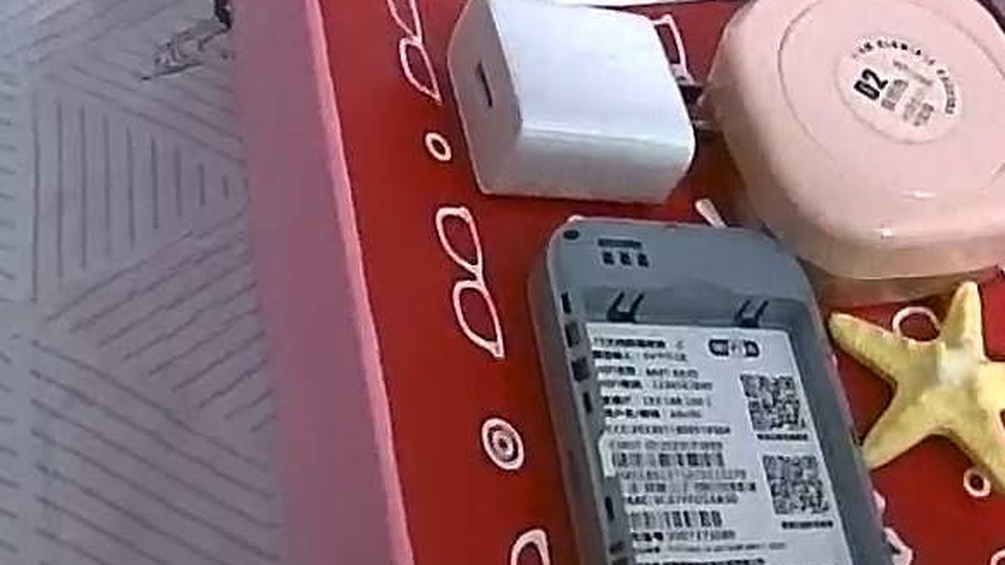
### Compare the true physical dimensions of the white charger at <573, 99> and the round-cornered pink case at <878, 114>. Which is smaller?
the white charger

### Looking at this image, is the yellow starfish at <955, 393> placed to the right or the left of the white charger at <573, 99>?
right

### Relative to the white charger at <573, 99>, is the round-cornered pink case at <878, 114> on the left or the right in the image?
right

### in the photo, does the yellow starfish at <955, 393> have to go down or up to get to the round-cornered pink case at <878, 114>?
up

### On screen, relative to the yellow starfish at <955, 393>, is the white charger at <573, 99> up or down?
up

